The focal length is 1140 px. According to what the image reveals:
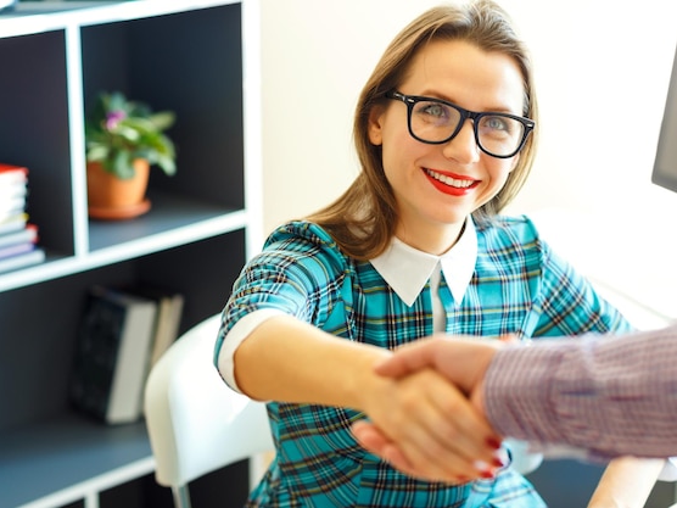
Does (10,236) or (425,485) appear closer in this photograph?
(425,485)

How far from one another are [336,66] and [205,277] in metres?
0.64

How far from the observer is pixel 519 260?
169 cm

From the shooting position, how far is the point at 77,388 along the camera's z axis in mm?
2521

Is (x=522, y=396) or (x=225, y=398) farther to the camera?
(x=225, y=398)

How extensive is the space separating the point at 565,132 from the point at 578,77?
0.42ft

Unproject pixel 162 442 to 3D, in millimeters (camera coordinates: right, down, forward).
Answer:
(-260, 279, 1676)

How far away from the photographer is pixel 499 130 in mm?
1505

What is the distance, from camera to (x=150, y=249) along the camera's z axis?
85.8 inches

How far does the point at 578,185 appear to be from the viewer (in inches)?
98.6

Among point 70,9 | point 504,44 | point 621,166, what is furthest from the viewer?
point 621,166

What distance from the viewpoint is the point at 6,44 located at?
2.07 metres

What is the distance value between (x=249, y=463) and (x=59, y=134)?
2.85ft

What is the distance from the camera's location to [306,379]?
112cm

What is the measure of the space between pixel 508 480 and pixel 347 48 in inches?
53.0

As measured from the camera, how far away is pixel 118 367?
2.44 metres

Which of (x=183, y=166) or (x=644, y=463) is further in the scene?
(x=183, y=166)

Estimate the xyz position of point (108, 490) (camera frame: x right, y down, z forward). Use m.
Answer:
(-0.54, 0.56, 2.67)

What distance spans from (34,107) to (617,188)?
1.21 metres

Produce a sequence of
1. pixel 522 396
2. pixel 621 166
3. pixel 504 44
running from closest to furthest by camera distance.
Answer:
pixel 522 396 < pixel 504 44 < pixel 621 166

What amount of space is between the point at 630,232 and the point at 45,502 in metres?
1.27

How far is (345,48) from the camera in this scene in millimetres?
2725

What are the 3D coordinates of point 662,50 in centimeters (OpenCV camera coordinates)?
(65, -41, 227)
